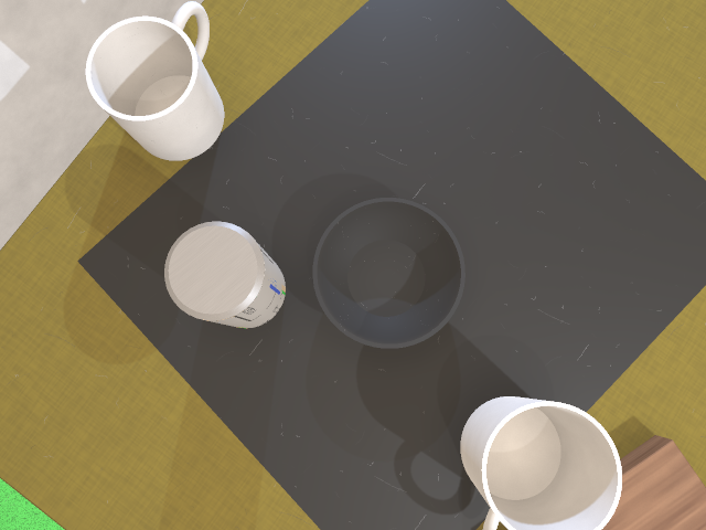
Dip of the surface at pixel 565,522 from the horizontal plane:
88°
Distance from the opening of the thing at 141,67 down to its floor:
85 mm
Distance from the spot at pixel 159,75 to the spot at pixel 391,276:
276 mm
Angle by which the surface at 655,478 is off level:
0°
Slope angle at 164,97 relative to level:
0°
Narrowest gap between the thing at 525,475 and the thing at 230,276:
179 mm
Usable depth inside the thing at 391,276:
38 mm
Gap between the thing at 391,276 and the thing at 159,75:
136 mm
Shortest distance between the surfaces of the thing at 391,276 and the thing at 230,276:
26 mm
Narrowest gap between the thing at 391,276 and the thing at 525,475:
71 mm
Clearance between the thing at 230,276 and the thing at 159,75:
97 mm
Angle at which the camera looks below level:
81°
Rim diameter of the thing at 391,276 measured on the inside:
114 mm
